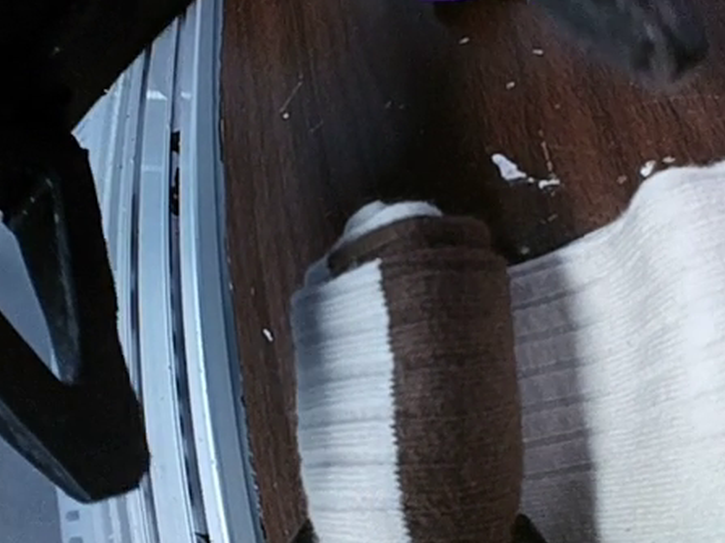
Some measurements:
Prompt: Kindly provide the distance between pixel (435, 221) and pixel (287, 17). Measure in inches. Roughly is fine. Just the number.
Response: 5

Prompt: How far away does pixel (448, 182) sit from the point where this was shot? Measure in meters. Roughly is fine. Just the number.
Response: 0.12

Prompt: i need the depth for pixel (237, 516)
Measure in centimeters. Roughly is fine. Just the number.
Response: 14

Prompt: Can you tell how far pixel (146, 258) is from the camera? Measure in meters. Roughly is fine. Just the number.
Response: 0.20

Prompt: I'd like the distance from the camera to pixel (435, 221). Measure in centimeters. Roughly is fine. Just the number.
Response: 8

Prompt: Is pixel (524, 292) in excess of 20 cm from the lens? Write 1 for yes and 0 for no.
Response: 0

